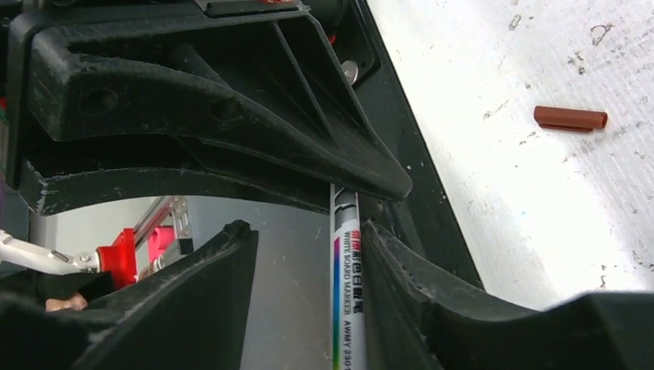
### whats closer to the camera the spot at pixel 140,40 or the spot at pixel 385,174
the spot at pixel 140,40

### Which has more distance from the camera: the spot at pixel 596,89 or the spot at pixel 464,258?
the spot at pixel 464,258

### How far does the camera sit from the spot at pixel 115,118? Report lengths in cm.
roughly 9.1 cm

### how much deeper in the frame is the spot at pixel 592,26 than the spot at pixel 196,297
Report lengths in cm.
roughly 18.8 cm

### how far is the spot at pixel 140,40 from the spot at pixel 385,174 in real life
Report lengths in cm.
roughly 8.9 cm

